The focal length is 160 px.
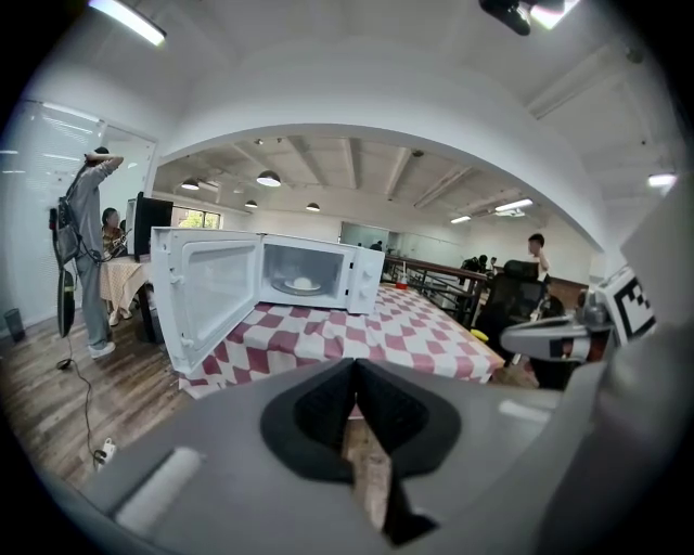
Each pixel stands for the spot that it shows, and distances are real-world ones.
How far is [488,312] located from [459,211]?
5965 millimetres

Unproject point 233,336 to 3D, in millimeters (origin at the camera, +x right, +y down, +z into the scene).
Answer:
(-316, 163, 378)

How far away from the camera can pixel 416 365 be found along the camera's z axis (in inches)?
14.89

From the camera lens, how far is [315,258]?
0.814 metres

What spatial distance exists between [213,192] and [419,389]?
6072 millimetres

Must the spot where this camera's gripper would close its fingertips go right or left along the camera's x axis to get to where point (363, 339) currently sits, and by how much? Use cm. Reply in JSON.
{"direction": "right", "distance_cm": 3.4}

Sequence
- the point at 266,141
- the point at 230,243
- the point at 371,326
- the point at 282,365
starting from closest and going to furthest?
the point at 230,243, the point at 282,365, the point at 371,326, the point at 266,141

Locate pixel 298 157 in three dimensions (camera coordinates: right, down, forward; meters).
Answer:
(-1.393, -3.289, 3.801)

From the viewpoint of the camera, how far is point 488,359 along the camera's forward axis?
0.412m

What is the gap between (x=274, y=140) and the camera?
2923 millimetres

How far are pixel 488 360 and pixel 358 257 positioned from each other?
0.571 metres

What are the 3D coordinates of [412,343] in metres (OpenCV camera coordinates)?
(0.201, 0.211, 0.483)

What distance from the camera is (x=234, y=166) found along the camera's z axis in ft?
12.728

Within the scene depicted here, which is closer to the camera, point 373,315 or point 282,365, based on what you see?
point 282,365

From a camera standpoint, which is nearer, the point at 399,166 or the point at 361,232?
the point at 399,166

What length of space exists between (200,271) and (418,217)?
637.4cm

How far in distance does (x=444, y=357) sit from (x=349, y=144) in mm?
4428

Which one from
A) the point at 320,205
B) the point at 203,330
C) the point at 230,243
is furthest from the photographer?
the point at 320,205

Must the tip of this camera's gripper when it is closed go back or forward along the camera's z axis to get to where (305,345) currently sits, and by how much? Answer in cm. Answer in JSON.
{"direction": "forward", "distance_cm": 28.5}

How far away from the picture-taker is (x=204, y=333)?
0.834 ft

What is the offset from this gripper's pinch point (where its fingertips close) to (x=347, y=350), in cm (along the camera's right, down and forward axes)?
(-1.3, 13.3, 28.2)

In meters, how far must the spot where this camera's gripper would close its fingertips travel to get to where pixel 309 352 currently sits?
0.319

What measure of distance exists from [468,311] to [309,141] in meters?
4.744

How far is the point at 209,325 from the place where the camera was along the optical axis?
0.275 metres

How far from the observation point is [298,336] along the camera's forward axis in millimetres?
428

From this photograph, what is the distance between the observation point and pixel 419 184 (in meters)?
4.566

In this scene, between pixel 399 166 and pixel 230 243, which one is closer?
pixel 230 243
